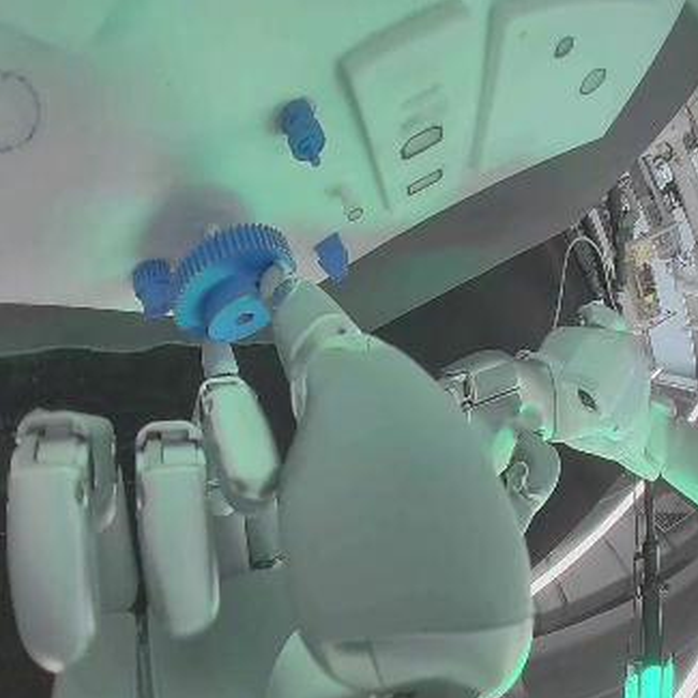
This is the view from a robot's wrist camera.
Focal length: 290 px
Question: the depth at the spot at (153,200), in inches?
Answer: 3.9 inches

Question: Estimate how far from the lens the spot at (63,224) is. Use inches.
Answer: 3.0 inches

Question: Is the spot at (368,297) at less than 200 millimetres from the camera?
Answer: no

